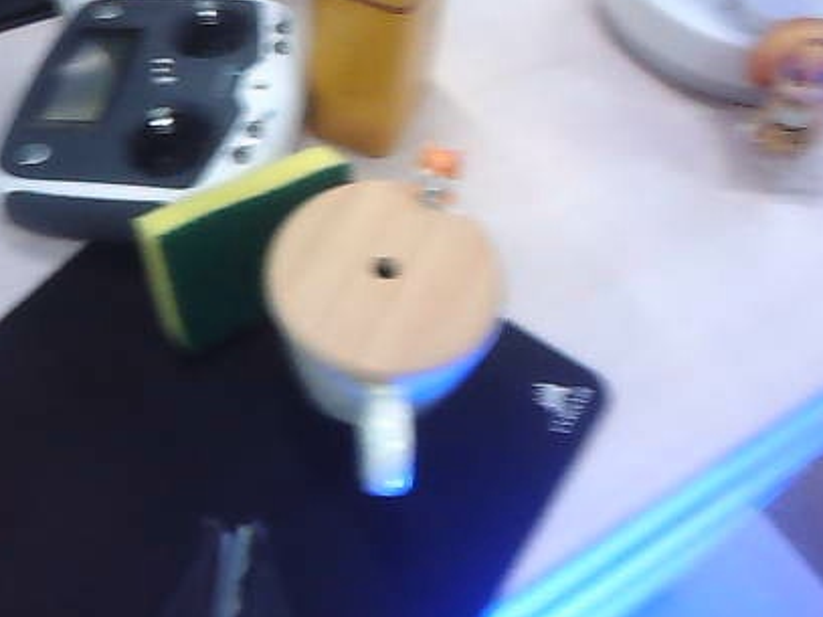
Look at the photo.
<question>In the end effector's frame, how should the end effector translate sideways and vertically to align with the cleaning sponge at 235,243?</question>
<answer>The alignment correction needed for the cleaning sponge at 235,243 in the gripper's own frame is 1.4 inches to the left and 6.4 inches down.</answer>
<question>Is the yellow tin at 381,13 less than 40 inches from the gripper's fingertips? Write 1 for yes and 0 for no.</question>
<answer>1</answer>
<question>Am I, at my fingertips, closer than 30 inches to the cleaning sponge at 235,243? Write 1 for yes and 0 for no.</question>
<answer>1</answer>
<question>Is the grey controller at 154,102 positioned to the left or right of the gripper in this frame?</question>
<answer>To line up with the grey controller at 154,102, the gripper must shift left.</answer>
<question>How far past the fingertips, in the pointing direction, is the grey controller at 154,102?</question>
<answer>Along the gripper's pointing direction, the grey controller at 154,102 lies ahead of the fingertips by 15.5 inches.</answer>
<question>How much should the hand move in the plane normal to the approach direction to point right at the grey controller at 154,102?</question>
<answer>To center the grey controller at 154,102 on the tool axis, the gripper moves 3.4 inches to the left and 5.1 inches down.</answer>
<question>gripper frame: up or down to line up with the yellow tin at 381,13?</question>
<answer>To aim directly at the yellow tin at 381,13, the end effector must shift, in its own frame, down.</answer>
